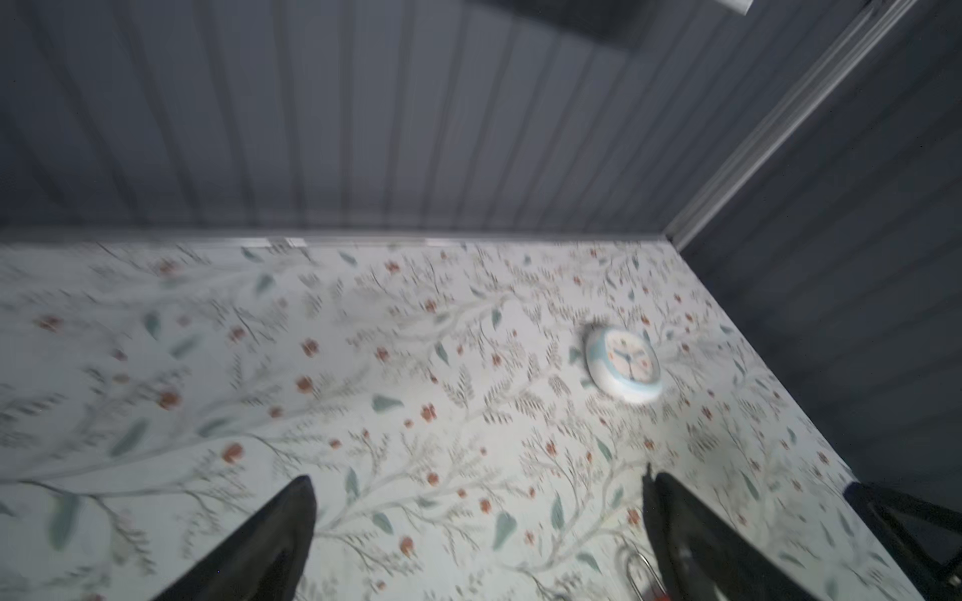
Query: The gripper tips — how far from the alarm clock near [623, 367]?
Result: 39.9 centimeters
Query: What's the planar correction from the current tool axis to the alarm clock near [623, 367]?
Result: right 19.2 centimeters and down 18.5 centimeters
